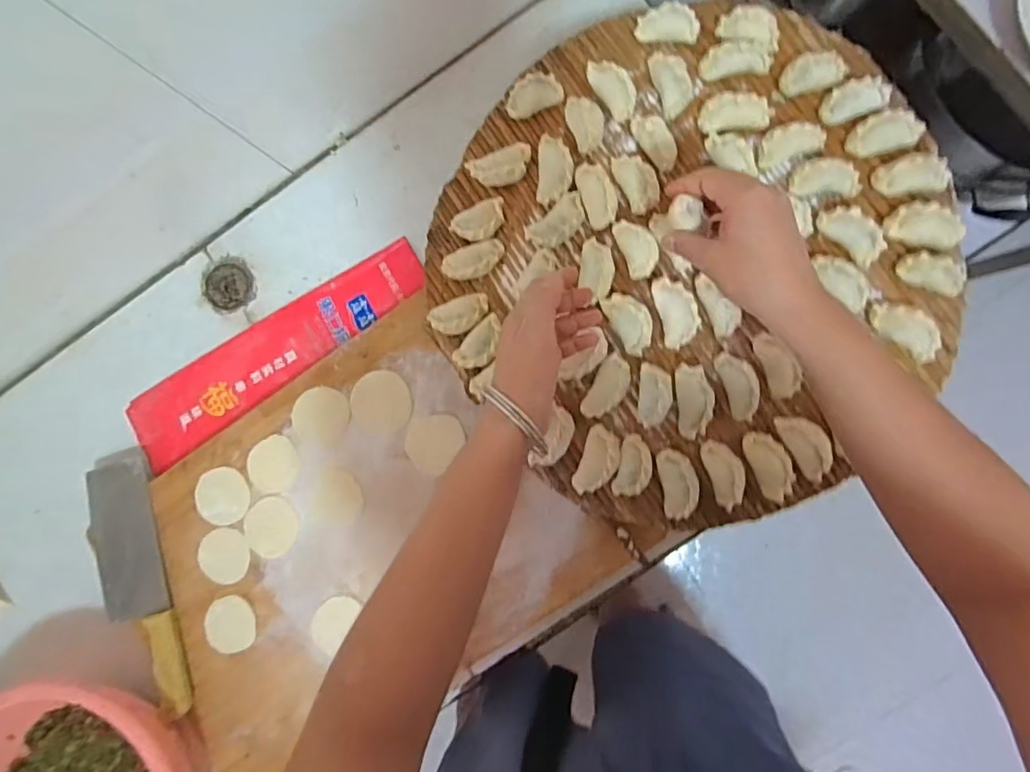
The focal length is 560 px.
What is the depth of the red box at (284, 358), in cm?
67.0
